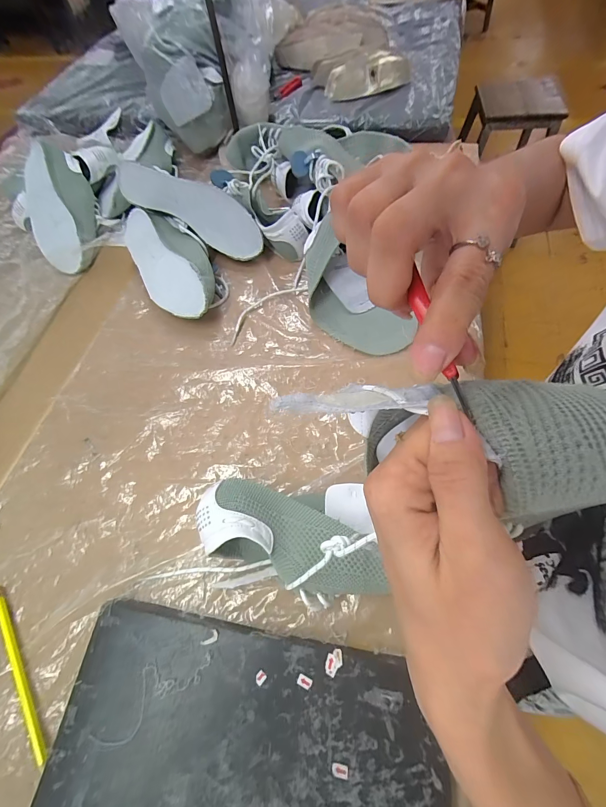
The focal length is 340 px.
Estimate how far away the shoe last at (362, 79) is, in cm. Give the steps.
Opposite edges: (324, 87), (409, 67)
True span: about 18.3 cm
Span in pixels = sqrt((409 - 324)^2 + (87 - 67)^2) = 87 px
Depth = focal length * true span / span in pixels = 340 * 18.3 / 87 = 71.5 cm
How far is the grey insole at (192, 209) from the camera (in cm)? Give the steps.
Opposite edges: (117, 165), (264, 246)
True span: about 25.8 cm
Span in pixels = sqrt((264 - 117)^2 + (246 - 165)^2) = 168 px
Depth = focal length * true span / span in pixels = 340 * 25.8 / 168 = 52.2 cm
